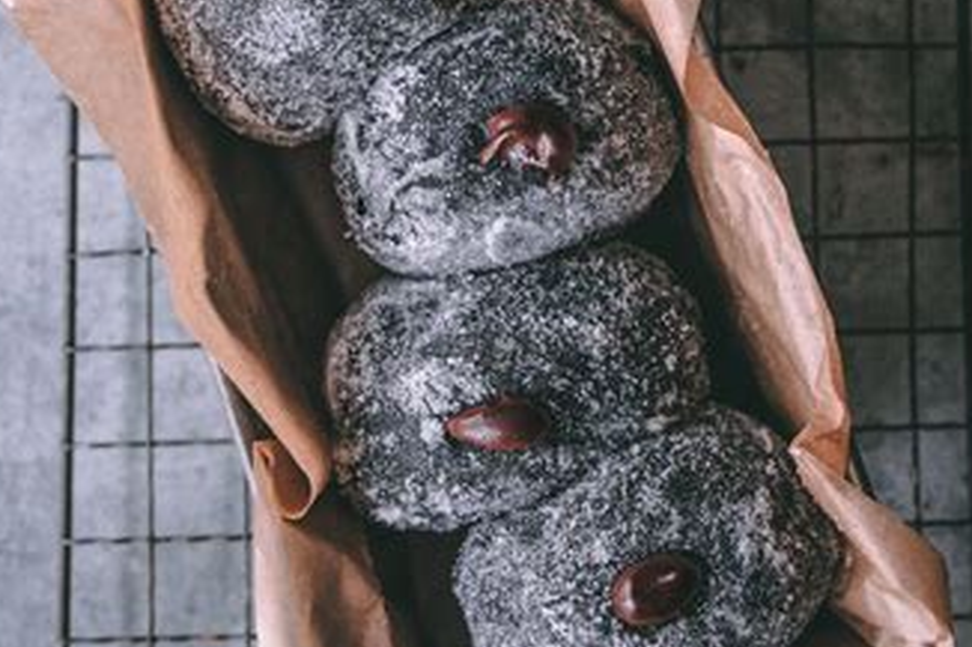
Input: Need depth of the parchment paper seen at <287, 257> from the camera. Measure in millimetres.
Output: Approximately 551 mm.
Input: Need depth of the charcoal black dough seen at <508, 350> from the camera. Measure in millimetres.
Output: Approximately 505 mm.
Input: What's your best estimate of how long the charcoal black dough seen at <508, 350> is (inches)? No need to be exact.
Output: About 3 in, I think.
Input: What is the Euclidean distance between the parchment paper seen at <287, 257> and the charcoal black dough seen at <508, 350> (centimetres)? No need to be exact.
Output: About 7 cm, straight-line.
